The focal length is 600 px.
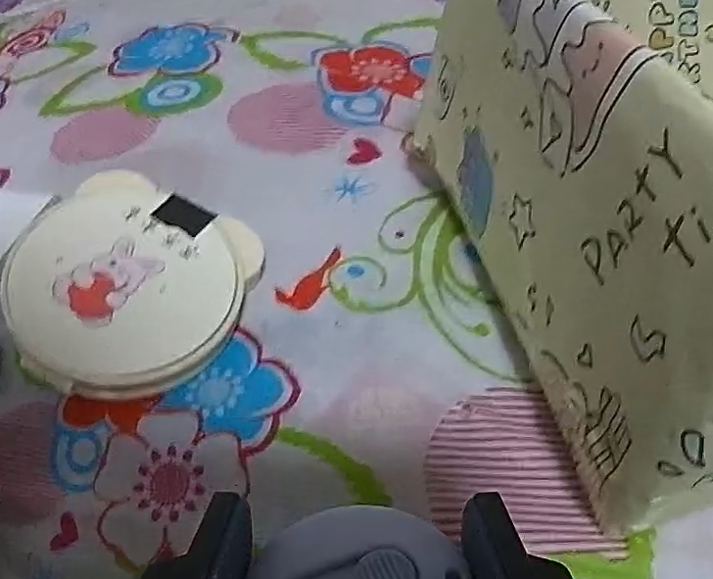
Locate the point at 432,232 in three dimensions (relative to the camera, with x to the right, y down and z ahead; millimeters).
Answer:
(26, -20, 209)

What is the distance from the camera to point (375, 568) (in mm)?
102

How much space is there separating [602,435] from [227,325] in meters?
0.10

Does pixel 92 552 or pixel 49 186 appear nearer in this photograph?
pixel 92 552

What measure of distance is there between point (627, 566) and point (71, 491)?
0.466ft

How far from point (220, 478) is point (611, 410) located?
0.09 meters

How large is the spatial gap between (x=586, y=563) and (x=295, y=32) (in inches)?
12.55

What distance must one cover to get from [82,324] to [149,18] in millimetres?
301

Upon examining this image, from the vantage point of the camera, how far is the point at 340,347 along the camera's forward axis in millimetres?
172

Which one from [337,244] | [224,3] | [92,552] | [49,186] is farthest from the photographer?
[224,3]

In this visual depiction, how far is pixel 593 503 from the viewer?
0.13 m

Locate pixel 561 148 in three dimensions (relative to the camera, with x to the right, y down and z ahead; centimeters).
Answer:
(4.5, -3.2, 12.6)

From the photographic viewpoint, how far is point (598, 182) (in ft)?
0.37

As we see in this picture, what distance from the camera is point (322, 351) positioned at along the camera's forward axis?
17.1cm

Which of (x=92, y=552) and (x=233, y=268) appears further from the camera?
(x=233, y=268)

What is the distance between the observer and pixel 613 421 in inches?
4.65

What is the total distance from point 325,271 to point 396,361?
41mm

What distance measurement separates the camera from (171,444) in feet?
0.49

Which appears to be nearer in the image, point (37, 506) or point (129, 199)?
point (37, 506)

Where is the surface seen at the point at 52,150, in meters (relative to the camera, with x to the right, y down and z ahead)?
(-0.140, -0.068, 0.250)

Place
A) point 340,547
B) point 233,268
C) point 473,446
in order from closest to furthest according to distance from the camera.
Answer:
point 340,547, point 473,446, point 233,268

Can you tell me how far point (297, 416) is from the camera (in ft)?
0.51

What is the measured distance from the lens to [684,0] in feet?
0.60
